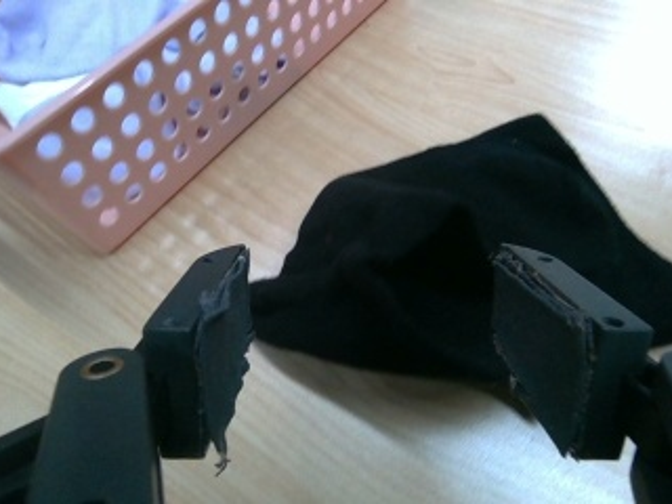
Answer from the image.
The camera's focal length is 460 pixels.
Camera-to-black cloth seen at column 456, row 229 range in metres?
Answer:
About 0.175 metres from the camera.
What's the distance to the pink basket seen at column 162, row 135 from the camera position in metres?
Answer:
Somewhere near 0.203 metres.
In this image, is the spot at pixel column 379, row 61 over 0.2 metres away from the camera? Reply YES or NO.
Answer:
YES
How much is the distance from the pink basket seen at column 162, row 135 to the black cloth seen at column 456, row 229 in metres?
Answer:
I'd say 0.134 metres.
